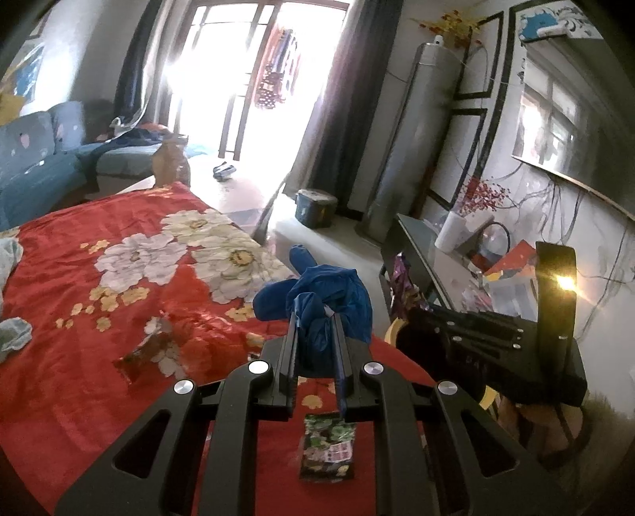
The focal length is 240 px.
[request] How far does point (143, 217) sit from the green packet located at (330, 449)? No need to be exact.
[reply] About 0.51 m.
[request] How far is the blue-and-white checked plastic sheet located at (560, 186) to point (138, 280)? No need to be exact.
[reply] Blue-and-white checked plastic sheet not visible.
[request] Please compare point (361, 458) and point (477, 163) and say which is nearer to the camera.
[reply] Point (361, 458).
